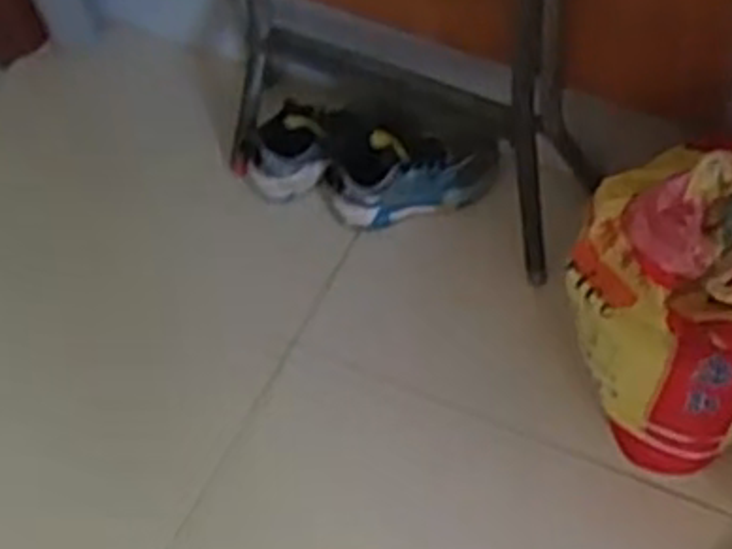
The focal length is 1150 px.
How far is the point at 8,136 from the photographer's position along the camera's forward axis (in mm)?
1650

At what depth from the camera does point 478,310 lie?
141.1 cm

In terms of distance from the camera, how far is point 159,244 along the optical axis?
1.719 meters

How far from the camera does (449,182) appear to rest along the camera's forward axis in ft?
4.759

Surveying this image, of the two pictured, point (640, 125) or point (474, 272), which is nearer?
point (640, 125)

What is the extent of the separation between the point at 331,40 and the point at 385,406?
0.440 meters

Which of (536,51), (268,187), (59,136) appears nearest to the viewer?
(536,51)

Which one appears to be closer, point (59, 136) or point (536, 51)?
point (536, 51)

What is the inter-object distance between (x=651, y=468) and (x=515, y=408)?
0.171 m

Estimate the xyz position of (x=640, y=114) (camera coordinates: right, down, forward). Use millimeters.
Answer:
(307, -179, 1257)

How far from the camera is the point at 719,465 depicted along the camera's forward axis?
1271 mm

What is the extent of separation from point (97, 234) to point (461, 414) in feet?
2.138

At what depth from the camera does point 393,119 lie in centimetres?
149.3

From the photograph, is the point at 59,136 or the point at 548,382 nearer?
the point at 548,382

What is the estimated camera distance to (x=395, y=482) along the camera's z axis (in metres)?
1.369

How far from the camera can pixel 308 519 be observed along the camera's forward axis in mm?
1374

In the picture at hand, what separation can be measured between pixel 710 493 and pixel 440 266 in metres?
0.425

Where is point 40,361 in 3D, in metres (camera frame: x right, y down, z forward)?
(-0.463, 0.124, 1.704)

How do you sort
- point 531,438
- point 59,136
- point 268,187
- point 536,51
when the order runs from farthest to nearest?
point 59,136 > point 268,187 > point 531,438 > point 536,51

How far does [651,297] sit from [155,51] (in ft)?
2.729

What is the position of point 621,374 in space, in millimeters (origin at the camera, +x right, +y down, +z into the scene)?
(276, 108, 1220)

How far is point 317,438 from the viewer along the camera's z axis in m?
1.370

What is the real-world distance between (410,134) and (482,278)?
21.5 cm
